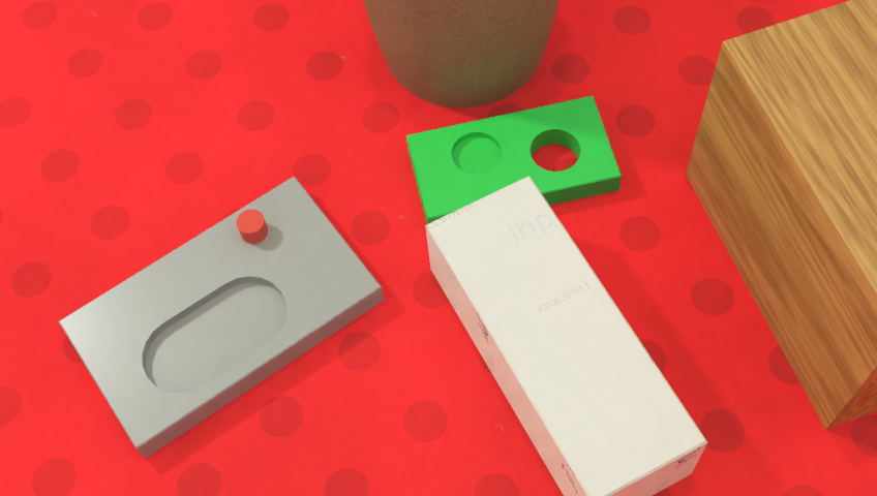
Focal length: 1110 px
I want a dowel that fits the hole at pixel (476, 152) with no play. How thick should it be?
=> 2.0 cm
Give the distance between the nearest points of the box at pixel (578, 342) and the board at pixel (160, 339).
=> 2.2 cm
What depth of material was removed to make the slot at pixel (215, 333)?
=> 0.5 cm
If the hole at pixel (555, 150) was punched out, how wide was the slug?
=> 2.0 cm
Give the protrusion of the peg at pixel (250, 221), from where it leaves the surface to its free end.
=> 0.8 cm
